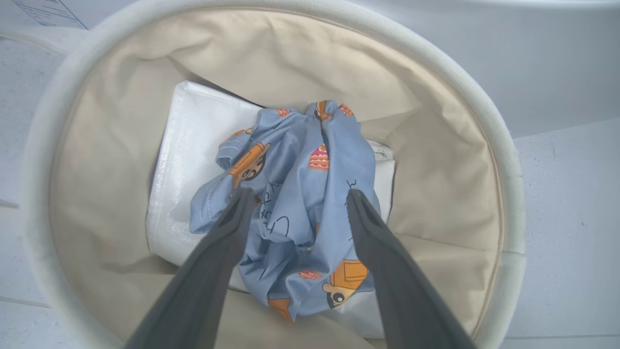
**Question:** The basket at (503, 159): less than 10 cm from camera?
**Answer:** No.

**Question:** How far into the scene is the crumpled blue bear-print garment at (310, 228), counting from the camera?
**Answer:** Around 18.5 cm.

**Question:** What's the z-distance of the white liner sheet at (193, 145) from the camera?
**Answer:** Around 22.5 cm.

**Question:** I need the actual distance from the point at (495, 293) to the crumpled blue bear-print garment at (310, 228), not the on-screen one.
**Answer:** Around 14.8 cm.

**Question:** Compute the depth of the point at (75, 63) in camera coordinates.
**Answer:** Around 12.0 cm.

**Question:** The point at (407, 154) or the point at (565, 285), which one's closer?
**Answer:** The point at (407, 154).

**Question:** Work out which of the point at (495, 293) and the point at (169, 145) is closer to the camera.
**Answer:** The point at (495, 293).

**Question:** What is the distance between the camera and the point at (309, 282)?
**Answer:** Around 19.4 cm.

